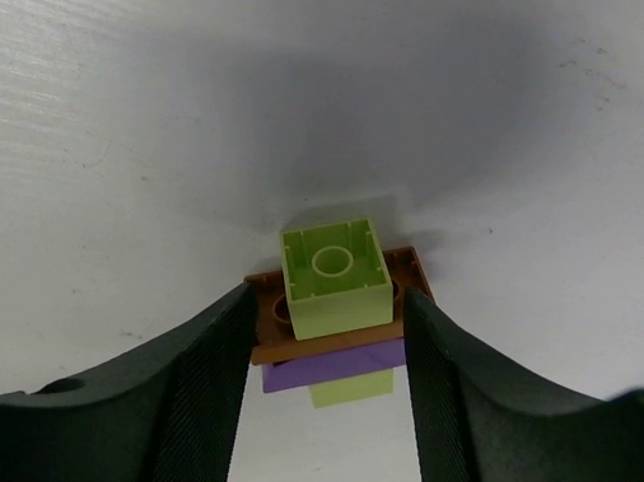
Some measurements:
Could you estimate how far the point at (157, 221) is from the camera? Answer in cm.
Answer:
About 15.8cm
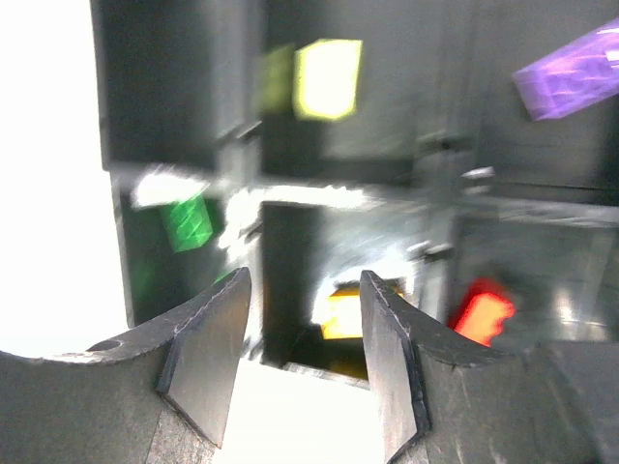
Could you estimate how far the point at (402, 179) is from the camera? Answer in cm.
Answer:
About 28.0cm
